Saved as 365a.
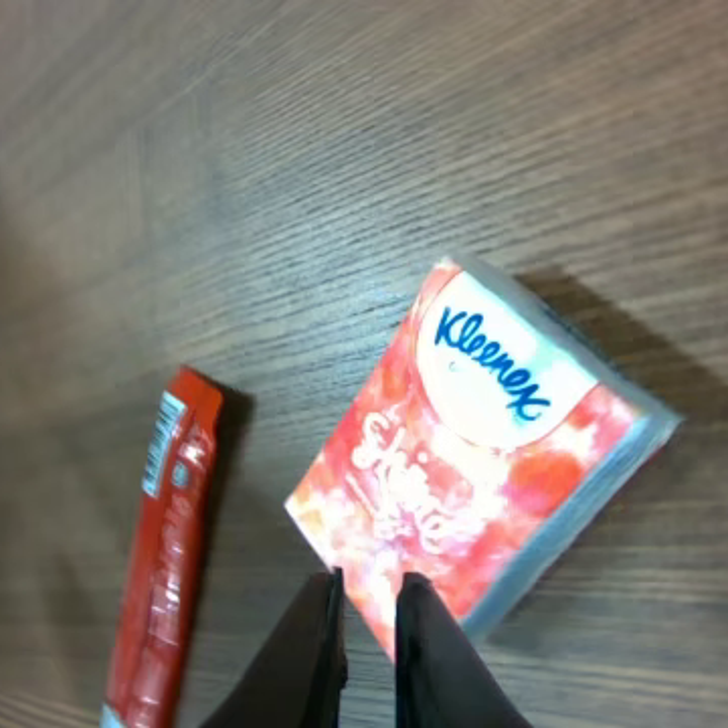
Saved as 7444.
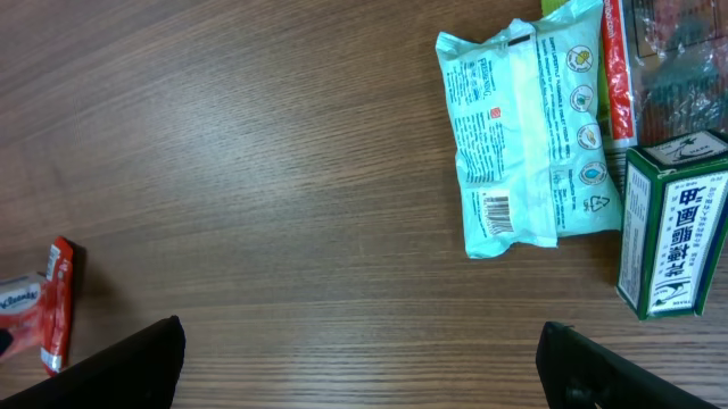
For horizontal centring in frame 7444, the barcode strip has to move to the left.
